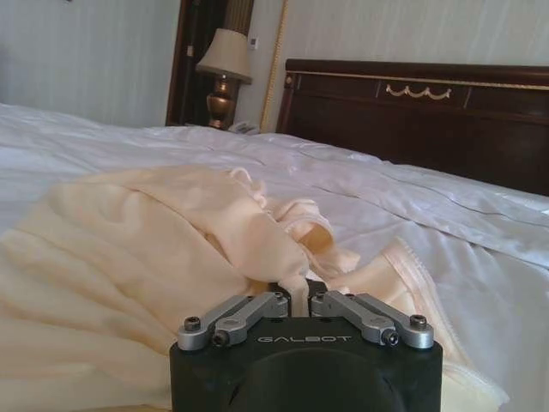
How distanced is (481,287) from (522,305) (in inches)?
1.80

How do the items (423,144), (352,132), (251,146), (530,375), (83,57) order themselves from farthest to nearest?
(83,57), (352,132), (423,144), (251,146), (530,375)

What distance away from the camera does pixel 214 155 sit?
3.242ft

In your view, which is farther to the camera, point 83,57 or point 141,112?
point 141,112

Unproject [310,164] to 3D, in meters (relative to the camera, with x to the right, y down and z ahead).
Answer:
(0.102, -0.139, 1.022)

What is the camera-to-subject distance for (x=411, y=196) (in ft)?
2.627

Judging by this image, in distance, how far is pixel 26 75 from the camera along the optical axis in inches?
109.47

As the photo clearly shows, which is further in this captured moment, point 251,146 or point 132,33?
point 132,33

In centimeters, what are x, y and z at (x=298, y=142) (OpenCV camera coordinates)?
(12.2, -37.7, 189.0)

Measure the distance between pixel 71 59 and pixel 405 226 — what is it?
11.109ft

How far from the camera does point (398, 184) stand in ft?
2.809

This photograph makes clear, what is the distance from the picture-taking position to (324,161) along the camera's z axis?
1.029 metres

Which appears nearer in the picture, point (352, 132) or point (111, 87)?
point (352, 132)

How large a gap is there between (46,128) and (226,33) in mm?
1878

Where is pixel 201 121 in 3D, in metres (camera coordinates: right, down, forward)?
(-0.804, -0.953, 3.617)

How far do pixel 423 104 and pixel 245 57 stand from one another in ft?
4.551

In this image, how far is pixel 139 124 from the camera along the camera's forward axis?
3.528 meters

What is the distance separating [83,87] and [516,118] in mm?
3345

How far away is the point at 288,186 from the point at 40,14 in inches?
123.80

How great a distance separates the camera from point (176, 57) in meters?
3.526

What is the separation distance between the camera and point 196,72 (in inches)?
140.71

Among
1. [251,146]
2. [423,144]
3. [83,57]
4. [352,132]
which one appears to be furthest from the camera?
[83,57]

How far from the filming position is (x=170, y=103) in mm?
3643
